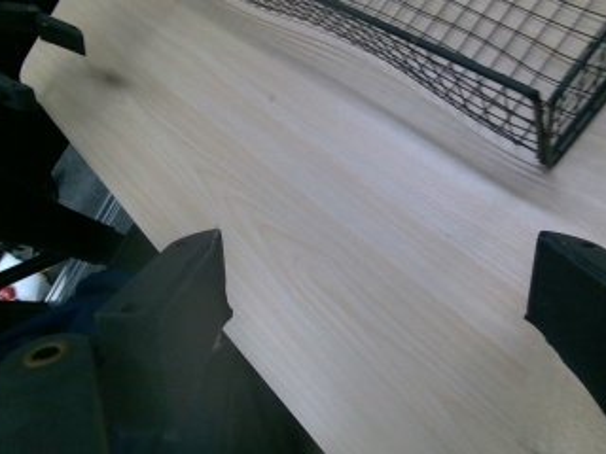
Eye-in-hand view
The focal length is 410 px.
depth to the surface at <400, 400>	21.5 cm
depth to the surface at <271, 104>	30.8 cm
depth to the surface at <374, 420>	22.0 cm
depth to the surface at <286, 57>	31.1 cm
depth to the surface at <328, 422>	23.4 cm
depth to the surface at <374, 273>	23.7 cm
